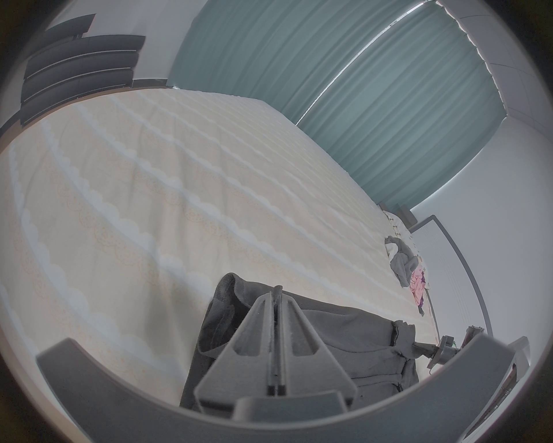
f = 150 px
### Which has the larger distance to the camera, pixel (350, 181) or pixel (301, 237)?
pixel (350, 181)

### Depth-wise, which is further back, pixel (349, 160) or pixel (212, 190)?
pixel (349, 160)

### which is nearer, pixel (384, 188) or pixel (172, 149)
pixel (172, 149)

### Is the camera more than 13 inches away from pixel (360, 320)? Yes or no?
no

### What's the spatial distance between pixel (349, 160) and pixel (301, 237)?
58.4 inches

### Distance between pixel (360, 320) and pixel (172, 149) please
15.9 inches

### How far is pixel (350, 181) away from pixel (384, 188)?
33.3 inches

